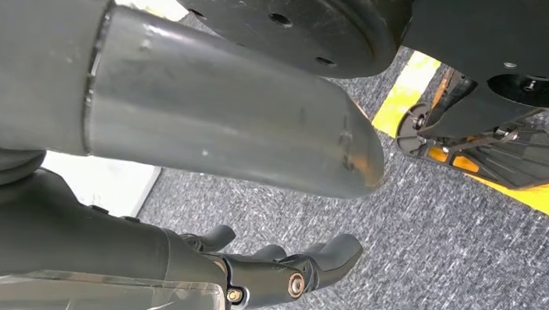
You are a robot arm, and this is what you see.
Compared with the point at column 386, row 236, is the point at column 545, row 189 closer to the camera? Answer: yes
how about the point at column 322, row 47, is it farther than 13 in from the camera Answer: no
Of the point at column 189, row 204 and the point at column 375, row 248, which sits deeper in the scene? Use a full sentence. Answer: Ranking the point at column 189, row 204 and the point at column 375, row 248 by depth, the farther comes out as the point at column 189, row 204.
Say whether the point at column 440, row 7 sits closer to the lens than the point at column 495, row 82 does. Answer: yes
If you stretched a string from the point at column 495, row 82 straight to the point at column 189, row 204, how long would it be? Use a full sentence. Answer: The distance of the point at column 495, row 82 from the point at column 189, row 204 is about 47.8 in.
